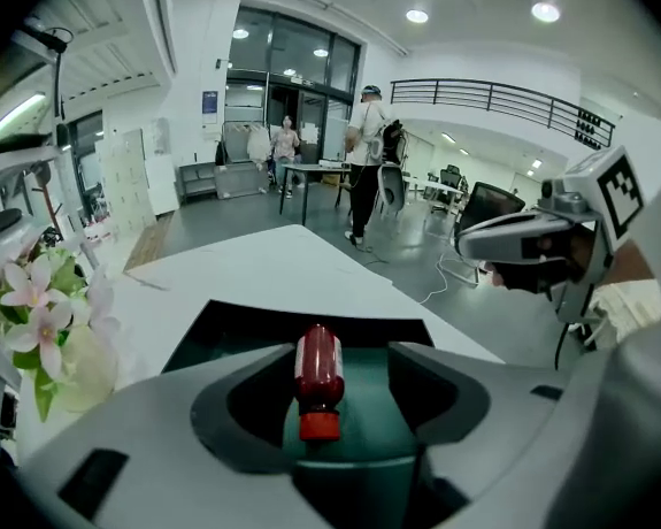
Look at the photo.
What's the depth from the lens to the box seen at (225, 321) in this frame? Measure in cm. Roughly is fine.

20

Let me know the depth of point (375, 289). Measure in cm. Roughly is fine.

30

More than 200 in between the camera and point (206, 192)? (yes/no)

no

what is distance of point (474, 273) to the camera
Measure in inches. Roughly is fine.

66

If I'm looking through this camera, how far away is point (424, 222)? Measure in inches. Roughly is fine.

108

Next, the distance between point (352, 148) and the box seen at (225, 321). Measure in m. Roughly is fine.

1.72

